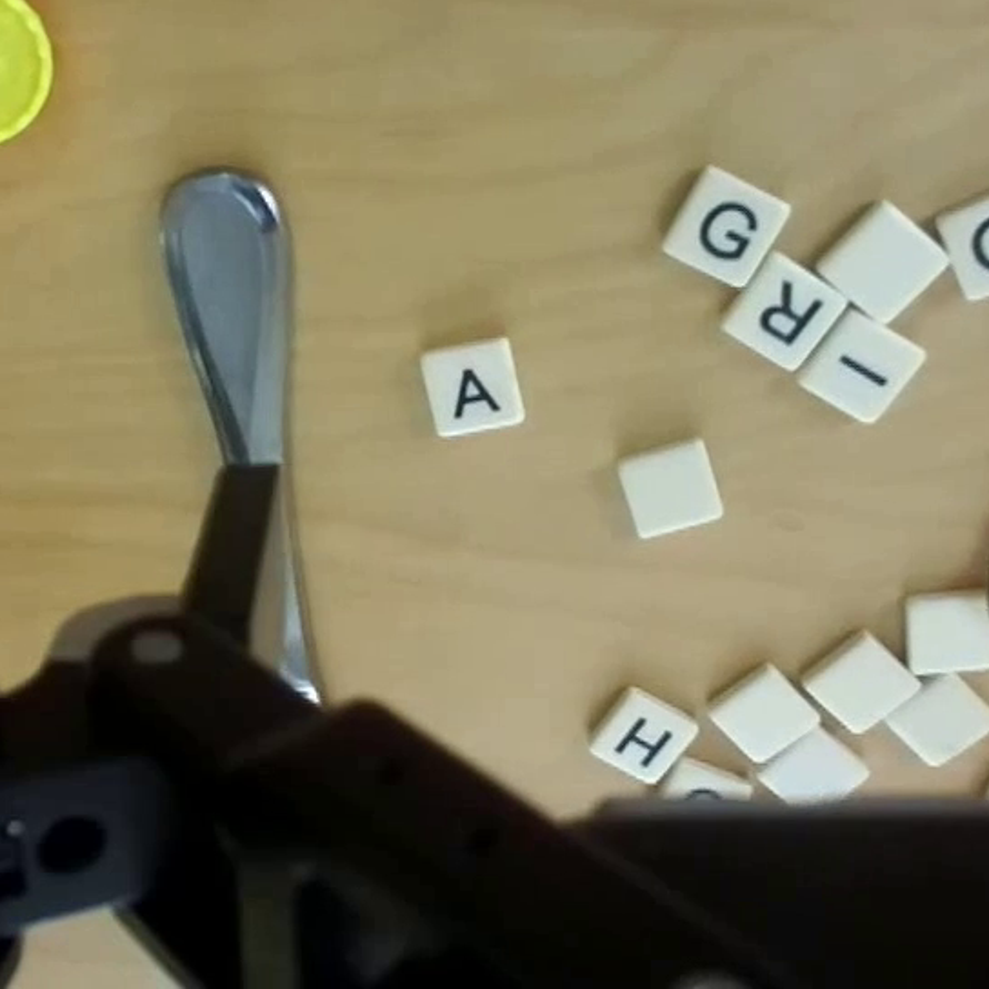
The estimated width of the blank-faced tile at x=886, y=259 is 0.019 m.
